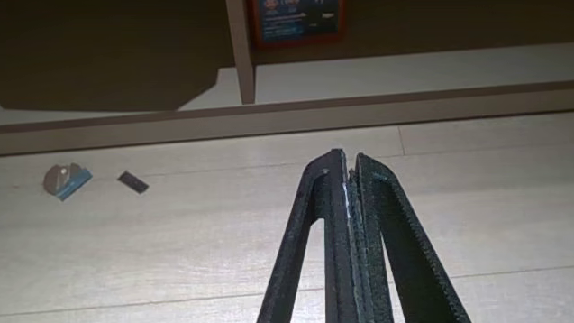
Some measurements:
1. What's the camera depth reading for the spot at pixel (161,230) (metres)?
0.803 m
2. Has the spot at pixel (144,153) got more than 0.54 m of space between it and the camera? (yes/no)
yes
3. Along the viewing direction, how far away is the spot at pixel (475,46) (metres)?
0.869 m
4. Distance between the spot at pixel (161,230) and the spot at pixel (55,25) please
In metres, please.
0.369 m
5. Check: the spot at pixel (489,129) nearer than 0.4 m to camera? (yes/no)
no
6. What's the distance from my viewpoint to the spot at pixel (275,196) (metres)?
0.826 m
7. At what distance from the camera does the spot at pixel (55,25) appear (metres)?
0.914 m
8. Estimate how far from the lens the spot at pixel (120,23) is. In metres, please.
0.911 m
